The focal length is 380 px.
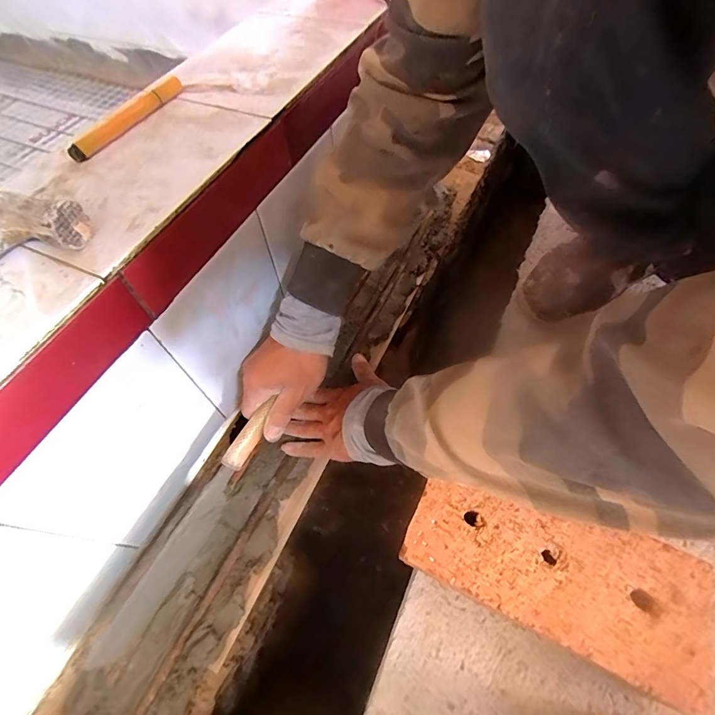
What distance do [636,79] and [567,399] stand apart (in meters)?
0.17

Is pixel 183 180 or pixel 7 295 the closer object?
pixel 7 295

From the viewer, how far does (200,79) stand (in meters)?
0.38

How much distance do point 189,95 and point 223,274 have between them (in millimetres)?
178

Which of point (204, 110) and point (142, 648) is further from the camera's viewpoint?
point (142, 648)

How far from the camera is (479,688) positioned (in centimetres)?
32.6

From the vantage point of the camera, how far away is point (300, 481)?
48.5 cm

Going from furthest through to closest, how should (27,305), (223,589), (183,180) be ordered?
(223,589) > (183,180) > (27,305)

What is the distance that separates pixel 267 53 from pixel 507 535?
1.735ft

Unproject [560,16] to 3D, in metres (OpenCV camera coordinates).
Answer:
(0.099, -0.166, 0.187)

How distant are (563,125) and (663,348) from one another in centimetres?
15.3

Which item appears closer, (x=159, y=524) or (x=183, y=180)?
(x=183, y=180)

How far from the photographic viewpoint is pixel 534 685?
0.32 meters

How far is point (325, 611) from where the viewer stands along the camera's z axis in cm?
81.1

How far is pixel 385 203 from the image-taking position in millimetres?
350

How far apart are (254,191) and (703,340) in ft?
1.11

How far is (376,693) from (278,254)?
424 millimetres

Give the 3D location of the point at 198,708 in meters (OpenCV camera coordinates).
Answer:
(-0.165, 0.363, 0.398)

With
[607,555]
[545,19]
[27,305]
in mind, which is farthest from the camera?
[607,555]

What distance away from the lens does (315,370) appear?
0.40 metres

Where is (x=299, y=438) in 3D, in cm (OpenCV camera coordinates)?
(-7.4, 10.2, 48.8)

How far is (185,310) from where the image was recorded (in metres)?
0.32

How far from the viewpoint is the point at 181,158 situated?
31.0cm
